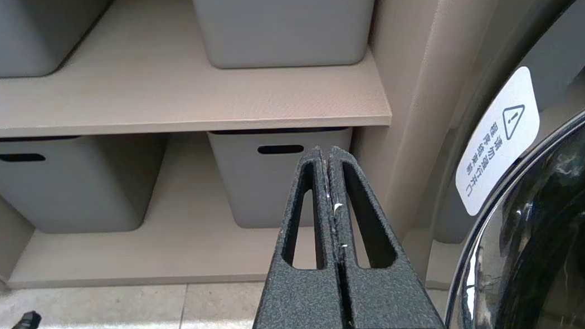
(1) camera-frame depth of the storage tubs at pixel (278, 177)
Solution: about 68.3 centimeters
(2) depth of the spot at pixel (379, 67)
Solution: about 49.9 centimeters
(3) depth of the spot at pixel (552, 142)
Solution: about 17.5 centimeters
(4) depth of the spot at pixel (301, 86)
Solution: about 50.1 centimeters
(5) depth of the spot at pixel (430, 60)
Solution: about 34.1 centimeters
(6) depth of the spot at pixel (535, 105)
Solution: about 18.8 centimeters
